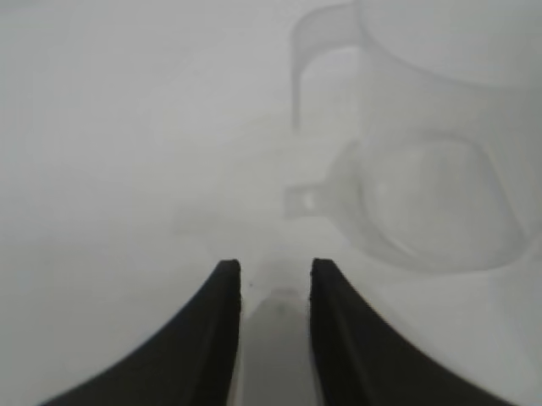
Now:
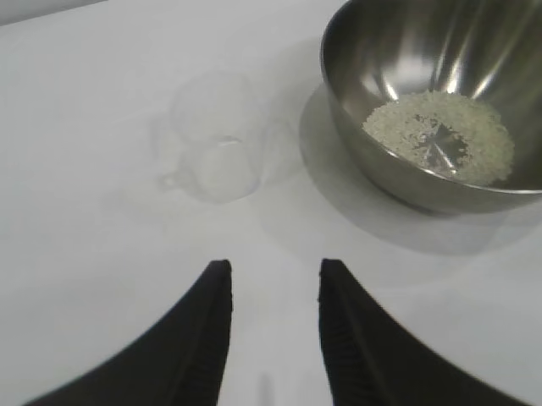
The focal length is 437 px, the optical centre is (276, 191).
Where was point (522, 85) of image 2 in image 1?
out of view
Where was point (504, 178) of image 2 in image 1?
out of view
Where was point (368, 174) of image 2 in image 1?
out of view
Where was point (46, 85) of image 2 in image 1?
[155, 36]
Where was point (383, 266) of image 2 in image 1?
out of view
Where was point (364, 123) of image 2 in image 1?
out of view
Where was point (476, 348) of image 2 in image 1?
out of view
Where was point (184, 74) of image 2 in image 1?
[363, 36]
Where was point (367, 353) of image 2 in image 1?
on the gripper
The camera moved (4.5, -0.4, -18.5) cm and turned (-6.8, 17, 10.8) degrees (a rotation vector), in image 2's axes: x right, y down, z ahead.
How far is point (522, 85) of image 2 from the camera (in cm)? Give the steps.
In image 1: out of view, so can't triangulate
Estimated depth ≈ 36.9 cm
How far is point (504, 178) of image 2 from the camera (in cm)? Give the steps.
In image 1: out of view, so can't triangulate
Estimated depth ≈ 34.7 cm
